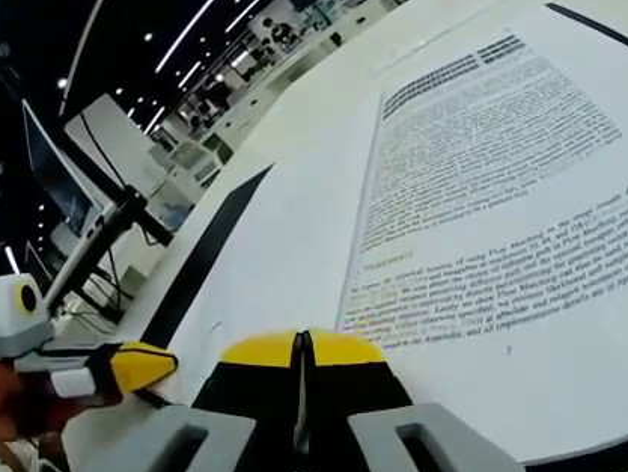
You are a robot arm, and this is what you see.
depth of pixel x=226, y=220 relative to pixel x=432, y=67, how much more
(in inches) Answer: Around 5.8 inches
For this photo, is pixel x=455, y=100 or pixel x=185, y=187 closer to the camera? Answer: Pixel x=455, y=100
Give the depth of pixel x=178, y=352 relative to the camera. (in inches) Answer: Around 8.7 inches
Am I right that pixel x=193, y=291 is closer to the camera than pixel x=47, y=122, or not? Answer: Yes
